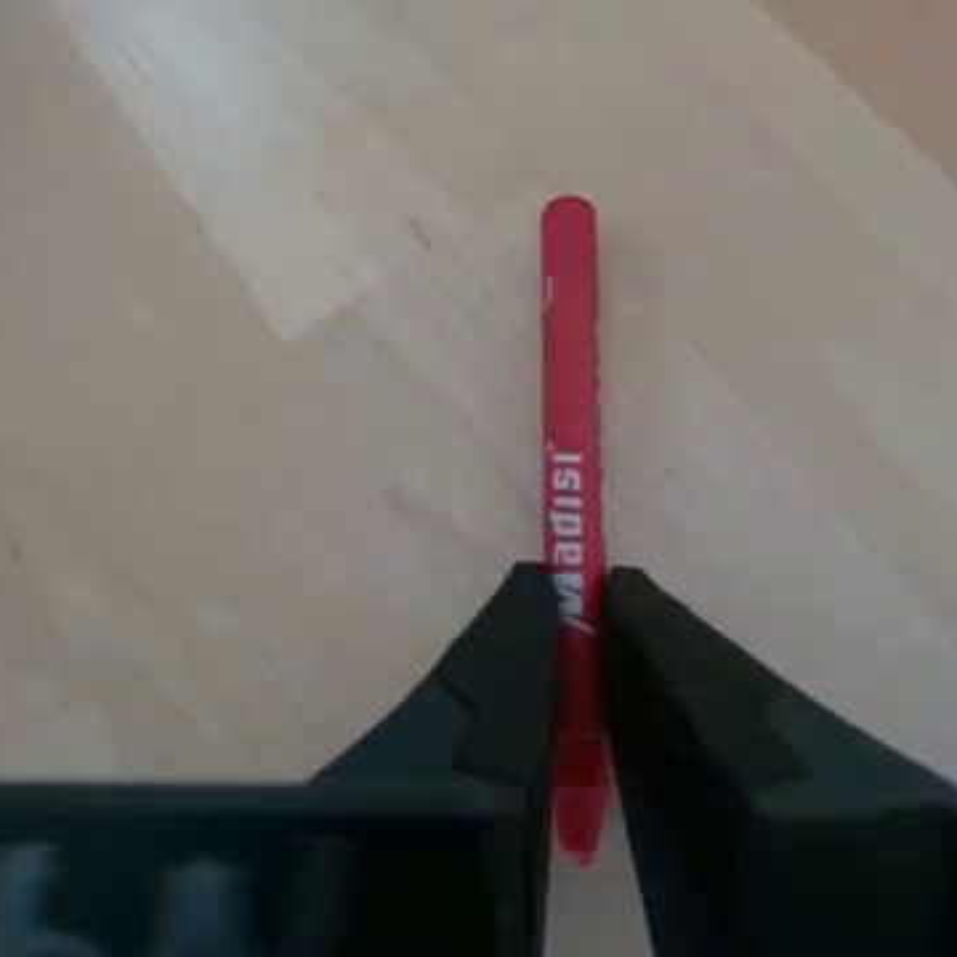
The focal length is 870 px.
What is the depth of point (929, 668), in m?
0.090
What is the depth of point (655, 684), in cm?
7.6
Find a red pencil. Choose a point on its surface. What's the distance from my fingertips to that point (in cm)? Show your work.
Where the fingertips would meet: pixel (575, 624), depth: about 10.9 cm
Red pencil: pixel (575, 543), depth: about 9.1 cm
Ahead = object depth - fingertip depth = 9.1 - 10.9 = -1.8 cm
Right of the fingertips: about -0.2 cm
Down from the fingertips: about -1.2 cm
Straight-line distance = sqrt(ahead^2 + right^2 + down^2) = sqrt((-1.8)^2 + (-0.2)^2 + (-1.2)^2) = 2.2 cm
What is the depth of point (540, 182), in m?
0.107
